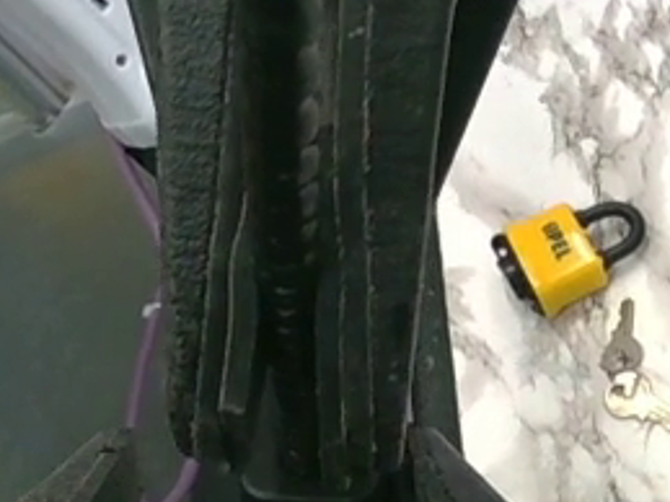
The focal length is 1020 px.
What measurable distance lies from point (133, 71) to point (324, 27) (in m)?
0.407

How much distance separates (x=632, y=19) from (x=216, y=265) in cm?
55.1

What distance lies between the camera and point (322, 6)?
0.072 meters

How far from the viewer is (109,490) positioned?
0.122 meters

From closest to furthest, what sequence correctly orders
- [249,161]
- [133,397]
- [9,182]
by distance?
[249,161]
[133,397]
[9,182]

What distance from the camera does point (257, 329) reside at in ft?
0.280

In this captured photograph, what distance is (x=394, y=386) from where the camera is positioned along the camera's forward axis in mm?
85

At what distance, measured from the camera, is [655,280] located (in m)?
0.481

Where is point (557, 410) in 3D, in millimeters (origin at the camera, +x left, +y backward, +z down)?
(-103, -468, 74)

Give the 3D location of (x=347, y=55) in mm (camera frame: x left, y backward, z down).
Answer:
(-1, -78, -15)

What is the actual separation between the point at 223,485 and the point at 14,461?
176 mm

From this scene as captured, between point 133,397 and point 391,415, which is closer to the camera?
point 391,415

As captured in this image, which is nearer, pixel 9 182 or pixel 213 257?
pixel 213 257

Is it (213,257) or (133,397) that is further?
(133,397)

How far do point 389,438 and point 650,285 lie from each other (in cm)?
41.6

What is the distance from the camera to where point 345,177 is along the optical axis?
80 millimetres

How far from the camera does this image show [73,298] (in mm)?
700

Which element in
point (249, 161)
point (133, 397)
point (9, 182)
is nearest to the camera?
point (249, 161)

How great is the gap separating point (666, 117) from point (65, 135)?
19.33 inches

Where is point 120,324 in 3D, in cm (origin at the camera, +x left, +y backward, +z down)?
(14.0, -65.8, 4.9)

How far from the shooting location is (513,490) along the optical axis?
0.458 meters

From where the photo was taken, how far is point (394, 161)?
8.0 cm
